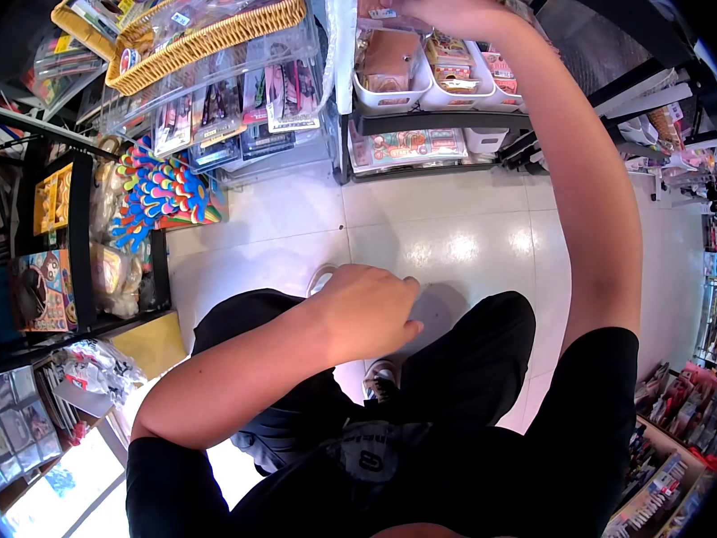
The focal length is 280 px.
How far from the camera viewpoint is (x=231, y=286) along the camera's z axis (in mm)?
758

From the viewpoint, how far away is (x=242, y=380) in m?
0.189

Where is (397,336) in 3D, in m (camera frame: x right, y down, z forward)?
(0.035, 0.059, 0.239)

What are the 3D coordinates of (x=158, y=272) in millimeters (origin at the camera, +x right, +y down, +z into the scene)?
(-597, 8, 669)

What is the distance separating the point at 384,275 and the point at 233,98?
343mm

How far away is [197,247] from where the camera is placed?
2.421 feet

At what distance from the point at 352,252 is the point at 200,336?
20.85 inches

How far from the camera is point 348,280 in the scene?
245 millimetres

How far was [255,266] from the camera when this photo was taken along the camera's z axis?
76.4 centimetres

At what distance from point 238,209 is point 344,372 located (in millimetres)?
579

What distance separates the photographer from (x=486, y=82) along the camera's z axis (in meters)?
0.292

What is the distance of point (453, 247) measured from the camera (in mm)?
780

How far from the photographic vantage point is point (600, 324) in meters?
0.170

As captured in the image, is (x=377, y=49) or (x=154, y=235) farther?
(x=154, y=235)

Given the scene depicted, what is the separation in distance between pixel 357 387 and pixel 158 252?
72.3cm

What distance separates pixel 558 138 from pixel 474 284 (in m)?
0.671

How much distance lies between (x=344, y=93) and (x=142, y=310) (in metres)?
0.821

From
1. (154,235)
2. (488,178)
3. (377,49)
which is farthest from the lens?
(488,178)

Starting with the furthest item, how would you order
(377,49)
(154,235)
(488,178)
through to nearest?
(488,178)
(154,235)
(377,49)

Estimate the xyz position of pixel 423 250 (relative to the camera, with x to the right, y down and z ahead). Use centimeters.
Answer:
(18.3, -5.3, 76.7)

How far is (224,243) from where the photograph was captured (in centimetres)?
74.5
